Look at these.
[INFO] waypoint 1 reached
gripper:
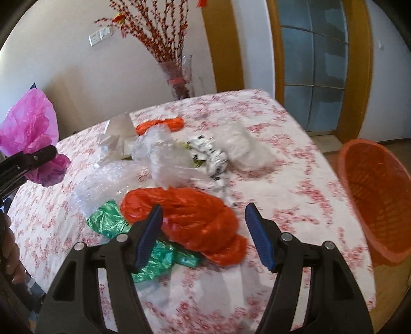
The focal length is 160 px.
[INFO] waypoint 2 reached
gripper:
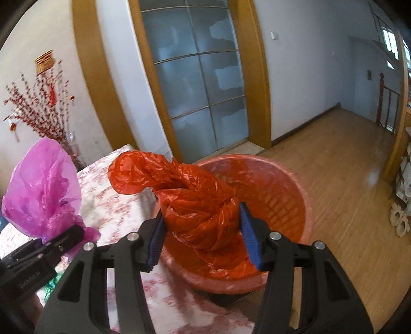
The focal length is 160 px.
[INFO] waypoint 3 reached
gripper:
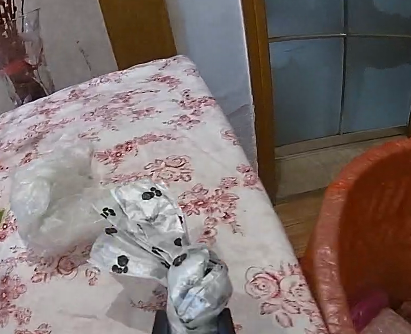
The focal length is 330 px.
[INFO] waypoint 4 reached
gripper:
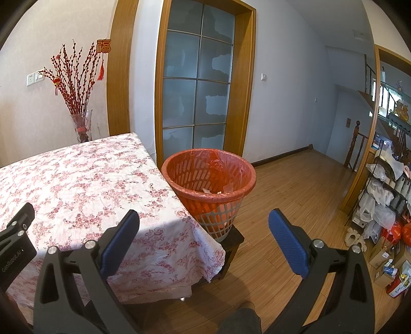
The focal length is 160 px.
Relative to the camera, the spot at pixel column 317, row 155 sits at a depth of 3049 millimeters.
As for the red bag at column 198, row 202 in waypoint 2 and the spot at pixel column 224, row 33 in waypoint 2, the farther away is the spot at pixel column 224, row 33 in waypoint 2.
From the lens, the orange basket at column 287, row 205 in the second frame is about 281 millimeters away.
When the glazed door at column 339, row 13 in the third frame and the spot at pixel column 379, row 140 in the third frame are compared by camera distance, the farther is the spot at pixel column 379, row 140 in the third frame.
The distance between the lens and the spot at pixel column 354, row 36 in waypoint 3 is 1243 millimeters.
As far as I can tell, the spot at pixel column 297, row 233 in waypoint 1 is 135 millimeters from the camera.
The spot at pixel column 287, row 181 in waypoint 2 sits 276 millimeters from the camera.
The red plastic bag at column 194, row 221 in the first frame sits 124 millimeters from the camera.
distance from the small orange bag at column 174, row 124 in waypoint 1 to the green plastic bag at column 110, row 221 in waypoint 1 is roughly 236 millimeters
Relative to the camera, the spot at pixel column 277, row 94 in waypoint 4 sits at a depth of 1818 millimeters.
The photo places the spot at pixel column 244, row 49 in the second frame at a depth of 1149 millimeters.
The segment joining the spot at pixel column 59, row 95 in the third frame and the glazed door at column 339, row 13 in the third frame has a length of 1178 millimeters.
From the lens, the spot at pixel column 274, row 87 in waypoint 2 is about 1302 millimeters away.
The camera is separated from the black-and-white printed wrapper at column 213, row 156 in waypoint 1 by 216 millimeters.
